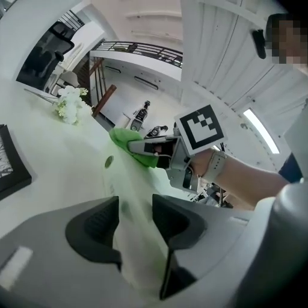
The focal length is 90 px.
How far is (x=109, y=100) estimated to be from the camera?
3568 millimetres

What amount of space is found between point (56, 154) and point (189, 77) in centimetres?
288.8

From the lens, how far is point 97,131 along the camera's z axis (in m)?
0.34

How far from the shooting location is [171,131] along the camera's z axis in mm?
3469

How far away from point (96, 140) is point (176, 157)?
26.2cm

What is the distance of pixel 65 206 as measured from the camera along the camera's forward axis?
0.216ft

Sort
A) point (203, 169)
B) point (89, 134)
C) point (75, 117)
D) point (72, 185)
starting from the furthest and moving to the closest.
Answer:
point (89, 134) → point (75, 117) → point (203, 169) → point (72, 185)

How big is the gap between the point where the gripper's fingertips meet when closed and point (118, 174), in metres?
0.05

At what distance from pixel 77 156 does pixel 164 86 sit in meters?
4.01

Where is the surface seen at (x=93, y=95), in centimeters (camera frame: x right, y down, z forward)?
(-229.0, -236.4, 266.9)

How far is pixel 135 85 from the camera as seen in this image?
340.2 cm

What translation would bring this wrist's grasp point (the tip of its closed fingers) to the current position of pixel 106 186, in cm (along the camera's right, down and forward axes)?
(-6.8, 0.8, 3.1)

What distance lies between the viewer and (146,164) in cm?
21.6

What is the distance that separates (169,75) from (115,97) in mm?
2687

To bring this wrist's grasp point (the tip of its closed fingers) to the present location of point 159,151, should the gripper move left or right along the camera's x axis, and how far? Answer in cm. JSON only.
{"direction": "right", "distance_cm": 2.5}

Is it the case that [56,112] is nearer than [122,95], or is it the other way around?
[56,112]

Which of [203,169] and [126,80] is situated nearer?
[203,169]

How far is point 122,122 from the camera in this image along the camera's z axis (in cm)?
325.7

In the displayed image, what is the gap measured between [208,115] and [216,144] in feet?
0.13

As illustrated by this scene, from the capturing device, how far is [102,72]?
8.280 ft

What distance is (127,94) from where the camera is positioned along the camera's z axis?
3.47m

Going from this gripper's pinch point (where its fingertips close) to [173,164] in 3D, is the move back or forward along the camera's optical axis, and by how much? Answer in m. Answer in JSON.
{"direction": "forward", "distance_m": 0.048}

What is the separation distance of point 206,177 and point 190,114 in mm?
117

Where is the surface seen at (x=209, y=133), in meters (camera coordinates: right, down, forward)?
(0.078, -0.028, 0.119)

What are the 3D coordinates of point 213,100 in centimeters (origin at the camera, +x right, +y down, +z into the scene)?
(165.1, -141.0, 209.2)

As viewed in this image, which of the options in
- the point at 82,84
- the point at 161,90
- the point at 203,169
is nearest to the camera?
the point at 203,169

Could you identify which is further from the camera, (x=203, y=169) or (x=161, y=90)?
(x=161, y=90)
